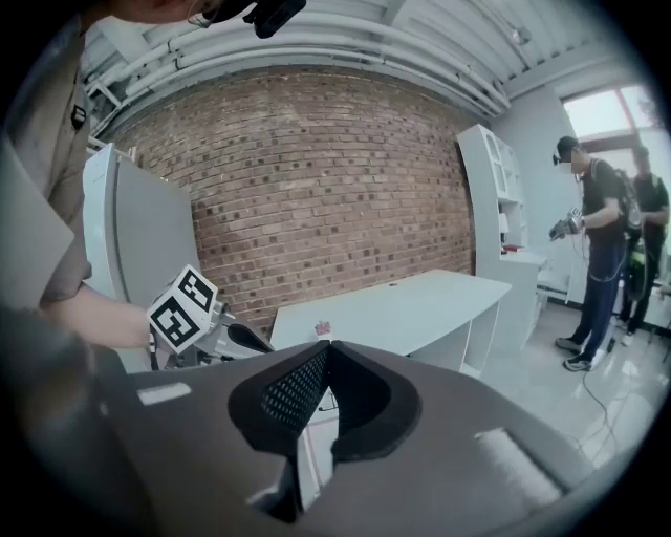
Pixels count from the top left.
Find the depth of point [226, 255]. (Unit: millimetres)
789
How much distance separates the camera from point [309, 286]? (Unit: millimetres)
916
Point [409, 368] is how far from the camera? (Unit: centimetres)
6.9
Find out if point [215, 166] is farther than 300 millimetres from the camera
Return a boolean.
True
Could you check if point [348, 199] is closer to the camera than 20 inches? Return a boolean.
False
